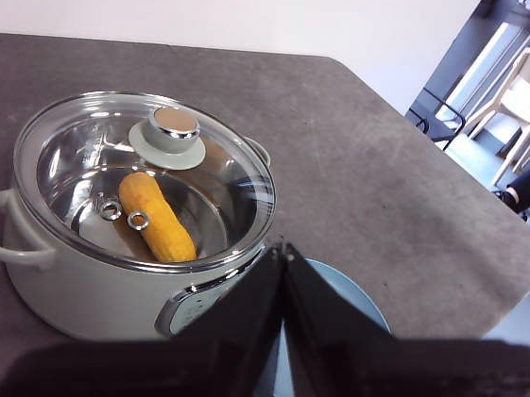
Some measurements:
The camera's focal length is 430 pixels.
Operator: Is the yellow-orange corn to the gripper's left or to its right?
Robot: Left
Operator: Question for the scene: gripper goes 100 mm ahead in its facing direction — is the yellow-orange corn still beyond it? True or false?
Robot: True
